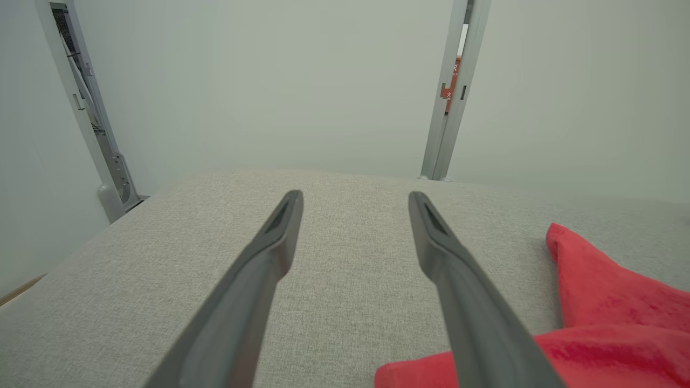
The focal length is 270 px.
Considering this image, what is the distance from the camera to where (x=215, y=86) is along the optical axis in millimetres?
717

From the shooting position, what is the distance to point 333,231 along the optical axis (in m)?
0.321

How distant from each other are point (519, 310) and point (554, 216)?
21.3 centimetres

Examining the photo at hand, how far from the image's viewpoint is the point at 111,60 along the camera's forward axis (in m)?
0.702

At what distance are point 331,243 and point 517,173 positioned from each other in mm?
699

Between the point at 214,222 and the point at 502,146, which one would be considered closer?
the point at 214,222

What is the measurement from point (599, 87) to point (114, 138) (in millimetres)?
1394

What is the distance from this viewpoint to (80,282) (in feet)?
0.828

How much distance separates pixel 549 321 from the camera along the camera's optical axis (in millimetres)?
224

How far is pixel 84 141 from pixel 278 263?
775mm

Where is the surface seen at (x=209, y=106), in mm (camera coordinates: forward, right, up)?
(746, -383, 227)

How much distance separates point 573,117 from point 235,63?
897 millimetres

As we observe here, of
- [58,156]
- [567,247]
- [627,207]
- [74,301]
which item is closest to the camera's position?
[74,301]

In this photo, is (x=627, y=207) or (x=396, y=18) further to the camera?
(x=396, y=18)

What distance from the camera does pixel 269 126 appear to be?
2.489 ft

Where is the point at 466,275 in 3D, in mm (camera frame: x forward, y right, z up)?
(71, 33, -24)

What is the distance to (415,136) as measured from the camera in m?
0.735

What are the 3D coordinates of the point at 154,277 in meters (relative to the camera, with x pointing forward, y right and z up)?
(0.256, -0.189, -0.092)

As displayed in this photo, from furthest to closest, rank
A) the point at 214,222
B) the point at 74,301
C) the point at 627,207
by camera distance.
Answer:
the point at 627,207 > the point at 214,222 > the point at 74,301

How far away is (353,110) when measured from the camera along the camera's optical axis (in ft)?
2.348

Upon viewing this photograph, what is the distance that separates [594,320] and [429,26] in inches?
24.76

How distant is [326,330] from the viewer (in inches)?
8.50

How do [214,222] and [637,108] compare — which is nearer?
[214,222]
